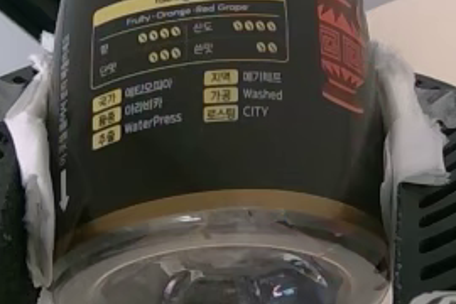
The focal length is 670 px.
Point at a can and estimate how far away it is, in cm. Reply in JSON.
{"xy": [215, 125], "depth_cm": 9.2}
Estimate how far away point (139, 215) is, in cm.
8.9
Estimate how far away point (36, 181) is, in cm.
9.4
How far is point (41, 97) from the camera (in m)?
0.108
